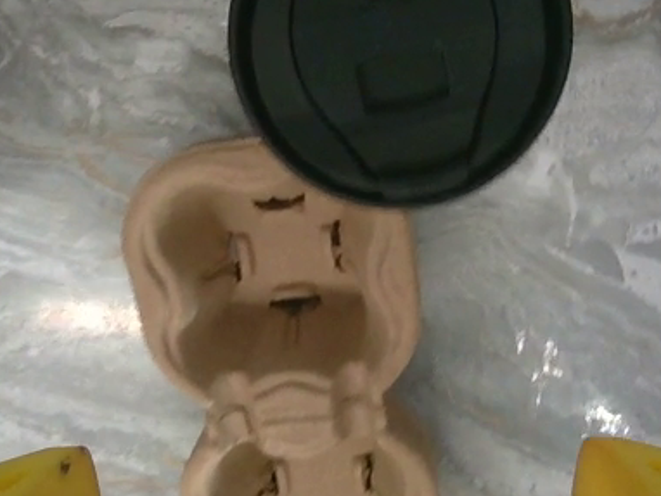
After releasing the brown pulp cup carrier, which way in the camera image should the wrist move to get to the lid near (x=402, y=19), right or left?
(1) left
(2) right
(2) right
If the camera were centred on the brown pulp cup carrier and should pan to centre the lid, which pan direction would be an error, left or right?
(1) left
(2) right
(1) left
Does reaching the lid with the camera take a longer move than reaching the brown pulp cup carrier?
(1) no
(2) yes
(1) no
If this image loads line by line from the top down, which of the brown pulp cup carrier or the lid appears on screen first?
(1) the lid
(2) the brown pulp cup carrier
(1) the lid
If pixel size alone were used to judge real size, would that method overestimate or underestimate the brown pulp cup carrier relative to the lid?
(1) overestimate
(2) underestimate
(2) underestimate
